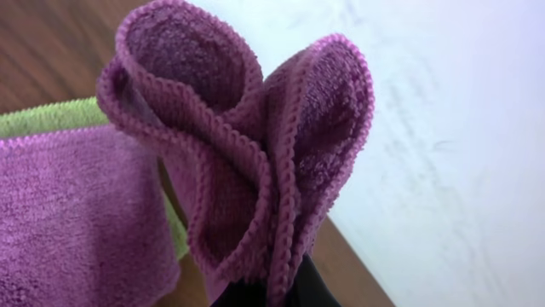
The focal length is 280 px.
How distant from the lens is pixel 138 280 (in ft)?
0.535

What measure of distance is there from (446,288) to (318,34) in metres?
0.440

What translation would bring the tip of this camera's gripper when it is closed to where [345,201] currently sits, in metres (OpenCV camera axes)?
(0.105, 0.037, 0.312)

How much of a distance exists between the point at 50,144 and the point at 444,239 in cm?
45.0

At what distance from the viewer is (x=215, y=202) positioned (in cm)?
8.2

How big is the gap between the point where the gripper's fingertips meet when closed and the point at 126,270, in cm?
11.1

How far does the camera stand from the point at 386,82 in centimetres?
29.3

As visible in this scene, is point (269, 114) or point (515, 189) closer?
point (269, 114)

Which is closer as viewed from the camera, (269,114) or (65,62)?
(269,114)

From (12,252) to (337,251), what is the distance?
36.3 centimetres

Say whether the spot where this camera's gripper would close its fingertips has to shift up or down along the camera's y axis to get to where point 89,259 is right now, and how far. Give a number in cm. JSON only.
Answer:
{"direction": "down", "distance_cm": 2.3}

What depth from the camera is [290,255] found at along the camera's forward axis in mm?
71

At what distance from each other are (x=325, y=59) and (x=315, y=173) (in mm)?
37

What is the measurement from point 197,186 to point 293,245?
33 mm

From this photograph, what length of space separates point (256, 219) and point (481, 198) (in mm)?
364

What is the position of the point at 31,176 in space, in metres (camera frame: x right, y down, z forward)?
(-0.119, 0.011, 0.134)

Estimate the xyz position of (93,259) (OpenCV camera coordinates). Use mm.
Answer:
(-98, 57, 147)

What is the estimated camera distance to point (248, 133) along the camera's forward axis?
0.273 ft

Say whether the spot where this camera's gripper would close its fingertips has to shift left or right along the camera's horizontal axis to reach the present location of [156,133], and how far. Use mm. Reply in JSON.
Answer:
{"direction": "left", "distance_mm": 34}

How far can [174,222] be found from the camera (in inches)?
8.37

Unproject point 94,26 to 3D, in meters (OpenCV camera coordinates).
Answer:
(-0.150, -0.106, 0.227)

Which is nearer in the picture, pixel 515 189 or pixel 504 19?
pixel 504 19

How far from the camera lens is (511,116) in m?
0.269

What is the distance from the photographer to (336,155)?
3.60 inches

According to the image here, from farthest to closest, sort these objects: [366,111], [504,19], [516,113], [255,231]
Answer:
[516,113]
[504,19]
[366,111]
[255,231]

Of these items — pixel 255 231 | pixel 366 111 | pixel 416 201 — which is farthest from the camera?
pixel 416 201

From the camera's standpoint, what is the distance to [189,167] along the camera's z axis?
0.283 ft
